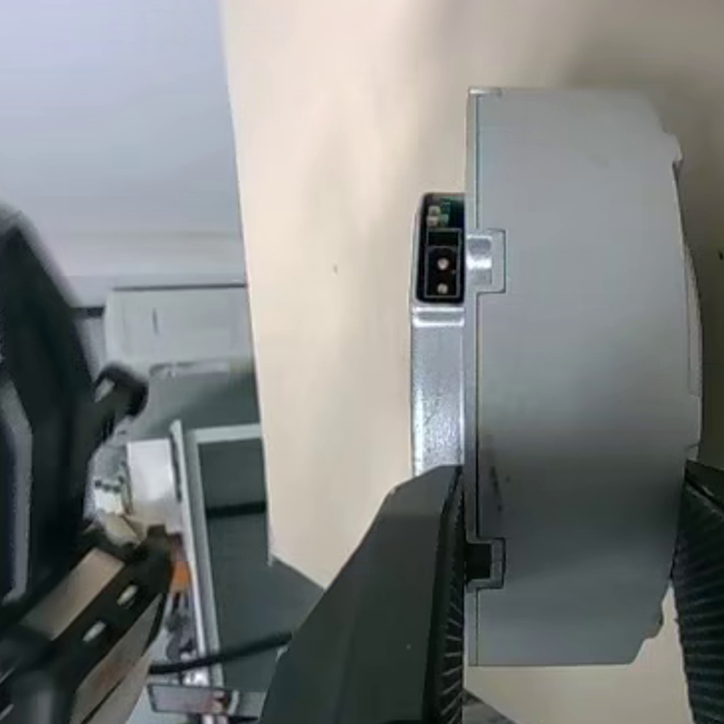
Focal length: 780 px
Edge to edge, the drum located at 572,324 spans 3.5 cm.
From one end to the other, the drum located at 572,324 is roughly 7.7 cm.
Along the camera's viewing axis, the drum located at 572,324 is 8.7 cm out.
